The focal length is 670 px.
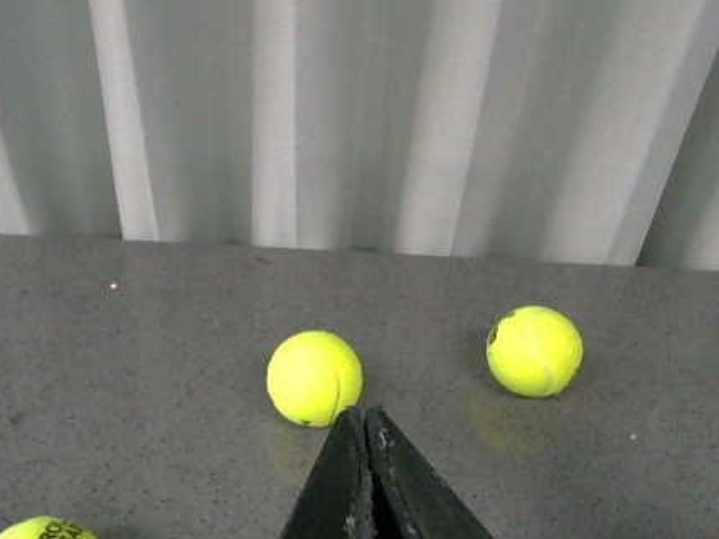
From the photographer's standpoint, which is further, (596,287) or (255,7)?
(596,287)

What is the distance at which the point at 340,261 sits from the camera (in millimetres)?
689

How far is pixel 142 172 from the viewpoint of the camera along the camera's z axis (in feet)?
2.09

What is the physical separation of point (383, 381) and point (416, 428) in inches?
2.16

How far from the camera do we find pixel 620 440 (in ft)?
1.67

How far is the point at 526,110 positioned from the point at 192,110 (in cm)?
31.1

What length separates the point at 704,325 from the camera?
25.67 inches

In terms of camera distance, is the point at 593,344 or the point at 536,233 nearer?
the point at 593,344

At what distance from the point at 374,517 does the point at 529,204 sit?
66.0 cm

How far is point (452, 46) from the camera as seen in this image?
59.7cm

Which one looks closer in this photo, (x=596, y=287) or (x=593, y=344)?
(x=593, y=344)

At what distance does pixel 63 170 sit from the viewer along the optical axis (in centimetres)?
66.6

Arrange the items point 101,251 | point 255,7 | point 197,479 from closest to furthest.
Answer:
point 197,479, point 255,7, point 101,251

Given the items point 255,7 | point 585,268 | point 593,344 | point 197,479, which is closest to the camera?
point 197,479

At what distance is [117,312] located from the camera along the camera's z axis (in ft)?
1.90

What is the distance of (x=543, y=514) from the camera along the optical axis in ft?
1.45

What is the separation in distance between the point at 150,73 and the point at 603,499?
493mm

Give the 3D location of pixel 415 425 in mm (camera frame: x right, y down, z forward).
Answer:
(40, 115, 498)

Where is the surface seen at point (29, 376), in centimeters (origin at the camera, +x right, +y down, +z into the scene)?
(-25.7, 8.3, 49.7)

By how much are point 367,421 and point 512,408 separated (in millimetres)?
457

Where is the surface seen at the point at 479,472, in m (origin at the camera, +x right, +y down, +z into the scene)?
(0.081, 0.140, 0.468)

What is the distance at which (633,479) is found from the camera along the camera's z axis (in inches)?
18.84

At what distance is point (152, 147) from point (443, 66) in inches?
10.85
